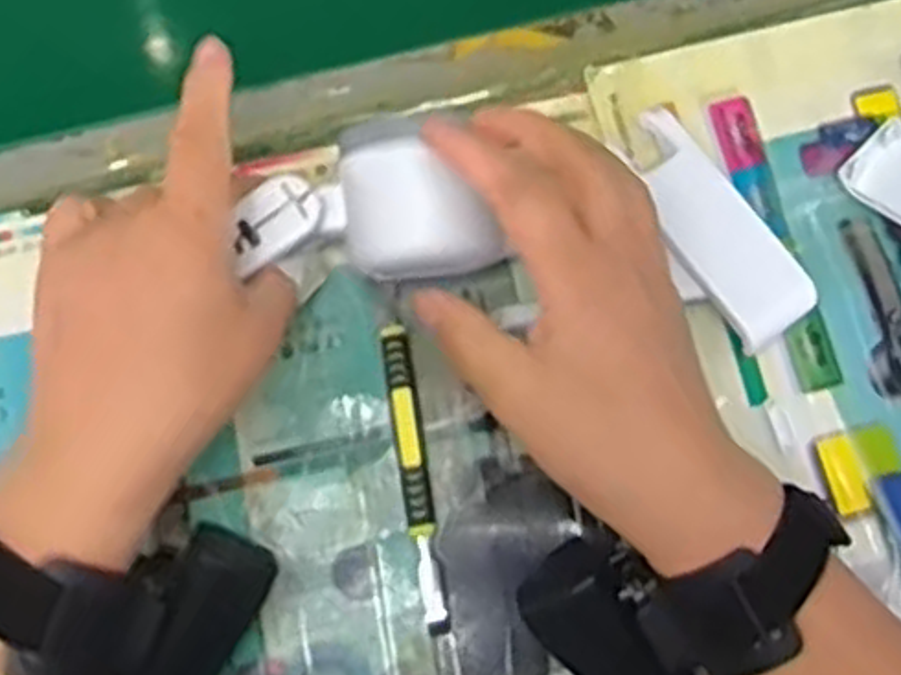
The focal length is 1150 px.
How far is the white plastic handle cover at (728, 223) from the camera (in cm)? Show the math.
Edges: (640, 116), (798, 321)
Actual span ~ 10.4 cm
Span in pixels = sqrt((798 - 640)**2 + (321 - 116)**2) = 259 px
Distance = focal length * actual span / span in pixels = 1150 * 10.4 / 259 = 46.2 cm
